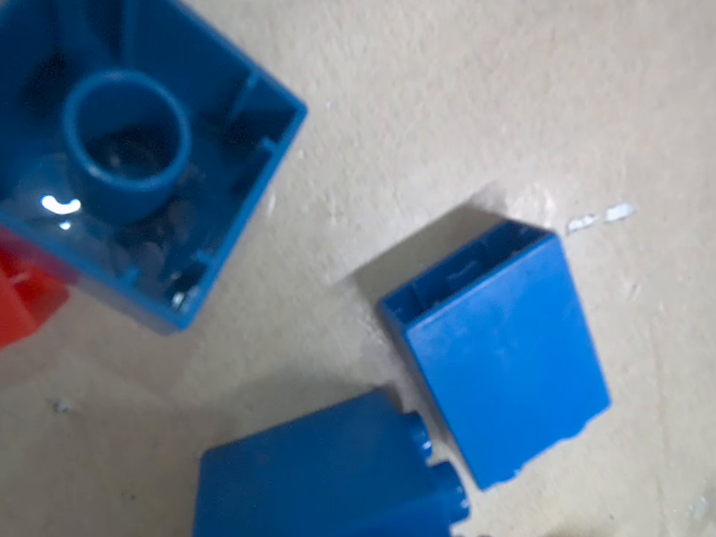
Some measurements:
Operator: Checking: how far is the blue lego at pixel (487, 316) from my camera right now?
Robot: 0.083 metres
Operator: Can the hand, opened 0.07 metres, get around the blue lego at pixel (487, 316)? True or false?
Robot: True
